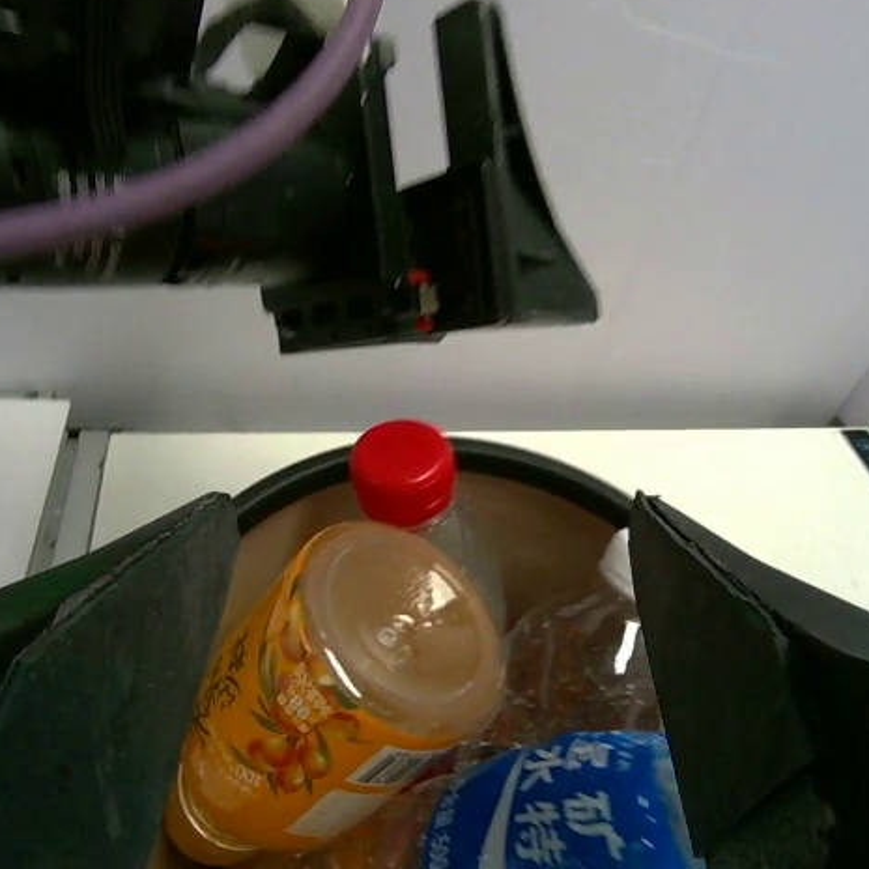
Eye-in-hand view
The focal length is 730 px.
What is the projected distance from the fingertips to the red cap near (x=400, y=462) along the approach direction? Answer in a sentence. The forward distance from the fingertips along the approach axis to the red cap near (x=400, y=462) is 5.2 cm.
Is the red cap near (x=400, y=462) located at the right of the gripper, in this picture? No
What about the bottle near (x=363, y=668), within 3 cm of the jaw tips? No
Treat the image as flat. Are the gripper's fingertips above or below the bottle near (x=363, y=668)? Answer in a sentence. In the image, the gripper's fingertips are above the bottle near (x=363, y=668).
